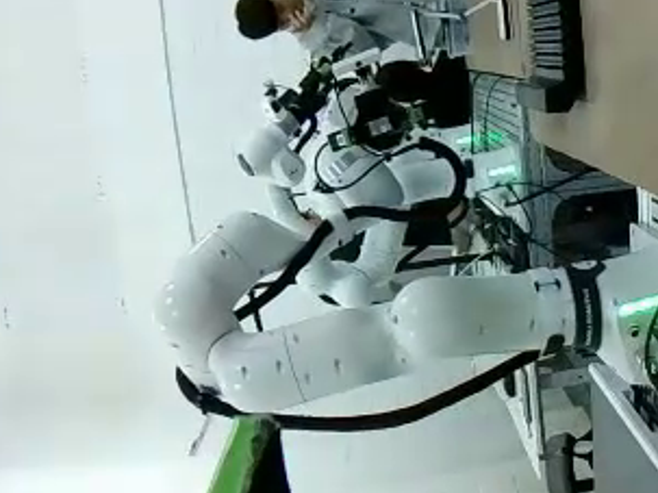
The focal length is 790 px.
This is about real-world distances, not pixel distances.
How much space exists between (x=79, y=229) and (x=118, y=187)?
17.09 inches

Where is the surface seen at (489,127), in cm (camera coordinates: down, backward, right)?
(-40.3, -256.7, 53.6)

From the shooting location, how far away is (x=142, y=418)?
5.48 metres

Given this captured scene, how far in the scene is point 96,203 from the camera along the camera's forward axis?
18.274 ft

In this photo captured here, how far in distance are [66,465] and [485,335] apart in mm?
4582

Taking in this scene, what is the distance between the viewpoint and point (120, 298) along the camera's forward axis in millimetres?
5742

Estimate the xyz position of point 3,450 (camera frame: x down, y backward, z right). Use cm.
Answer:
(144.9, -518.2, -238.0)

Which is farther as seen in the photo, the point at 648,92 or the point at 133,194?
the point at 133,194

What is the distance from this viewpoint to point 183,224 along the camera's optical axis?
222.52 inches

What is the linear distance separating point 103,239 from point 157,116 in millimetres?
989

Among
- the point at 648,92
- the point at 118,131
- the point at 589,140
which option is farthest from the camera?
the point at 118,131

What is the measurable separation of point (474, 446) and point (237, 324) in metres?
3.63

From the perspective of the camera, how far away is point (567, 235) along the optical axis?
2117 millimetres

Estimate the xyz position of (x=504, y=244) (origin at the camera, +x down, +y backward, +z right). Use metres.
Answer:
(-0.005, -2.299, 0.525)

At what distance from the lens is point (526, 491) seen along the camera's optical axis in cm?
392.5

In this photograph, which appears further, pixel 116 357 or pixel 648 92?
pixel 116 357

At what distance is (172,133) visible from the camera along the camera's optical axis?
5.49m

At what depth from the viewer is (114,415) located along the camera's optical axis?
18.245 ft

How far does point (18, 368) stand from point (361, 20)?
422.3 centimetres

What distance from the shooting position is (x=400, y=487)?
419.0 cm

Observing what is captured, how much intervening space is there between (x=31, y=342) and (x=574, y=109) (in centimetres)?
559.5

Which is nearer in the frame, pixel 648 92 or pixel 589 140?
pixel 648 92

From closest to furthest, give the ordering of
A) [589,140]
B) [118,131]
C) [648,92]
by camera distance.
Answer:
1. [648,92]
2. [589,140]
3. [118,131]
